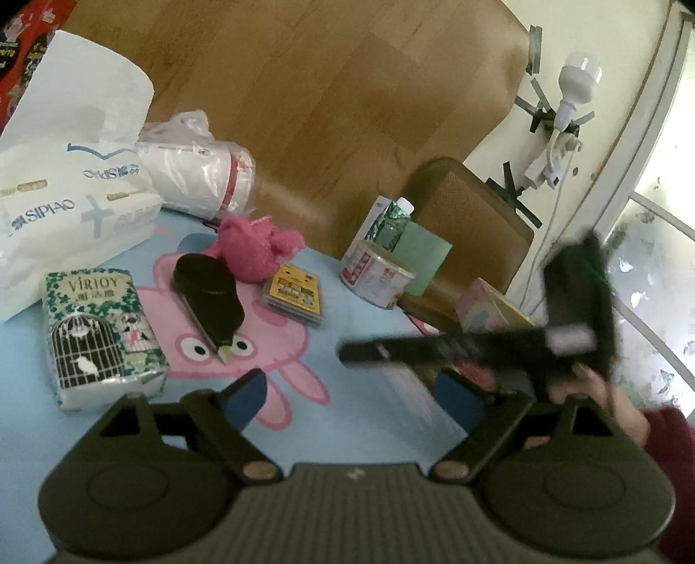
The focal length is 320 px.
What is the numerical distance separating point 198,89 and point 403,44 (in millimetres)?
281

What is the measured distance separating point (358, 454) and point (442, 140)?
0.461 metres

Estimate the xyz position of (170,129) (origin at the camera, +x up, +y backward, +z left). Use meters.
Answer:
(0.169, -0.257, 0.190)

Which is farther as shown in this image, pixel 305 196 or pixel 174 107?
pixel 305 196

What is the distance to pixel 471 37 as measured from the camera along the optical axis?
349mm

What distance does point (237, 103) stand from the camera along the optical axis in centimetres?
33.8

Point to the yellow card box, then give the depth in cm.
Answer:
(296, 295), 26.5 cm

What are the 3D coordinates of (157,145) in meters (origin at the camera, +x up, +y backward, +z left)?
(0.140, -0.235, 0.187)

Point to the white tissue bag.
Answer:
(70, 204)

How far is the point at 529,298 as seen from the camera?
75.3 centimetres

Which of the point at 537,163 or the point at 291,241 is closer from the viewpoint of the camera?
the point at 291,241

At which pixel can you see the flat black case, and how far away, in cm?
(209,300), 19.0 cm

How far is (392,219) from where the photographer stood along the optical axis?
434 millimetres

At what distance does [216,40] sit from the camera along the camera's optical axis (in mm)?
278

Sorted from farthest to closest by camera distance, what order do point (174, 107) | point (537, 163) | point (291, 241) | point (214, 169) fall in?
1. point (537, 163)
2. point (174, 107)
3. point (214, 169)
4. point (291, 241)

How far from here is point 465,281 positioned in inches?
24.30

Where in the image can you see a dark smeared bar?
(435,347)

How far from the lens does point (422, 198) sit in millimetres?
496

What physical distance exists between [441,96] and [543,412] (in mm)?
470

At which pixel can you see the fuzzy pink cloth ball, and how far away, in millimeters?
[256, 252], 238 millimeters

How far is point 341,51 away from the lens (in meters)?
0.333

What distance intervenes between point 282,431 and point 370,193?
0.398 m
